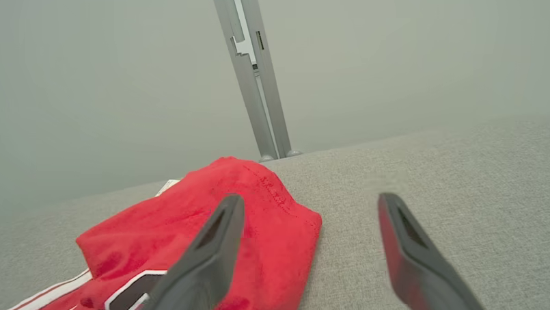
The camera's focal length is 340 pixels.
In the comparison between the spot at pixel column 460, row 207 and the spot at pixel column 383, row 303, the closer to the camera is the spot at pixel column 383, row 303.
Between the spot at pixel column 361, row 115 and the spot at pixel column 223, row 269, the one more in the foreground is the spot at pixel column 223, row 269.
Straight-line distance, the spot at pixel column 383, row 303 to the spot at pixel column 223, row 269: 175 millimetres.
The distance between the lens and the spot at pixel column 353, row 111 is 735 millimetres.
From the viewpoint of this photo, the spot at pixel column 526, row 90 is 688 millimetres away.
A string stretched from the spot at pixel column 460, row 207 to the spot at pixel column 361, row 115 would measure 471 millimetres.
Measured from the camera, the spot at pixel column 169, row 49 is 695 millimetres away.
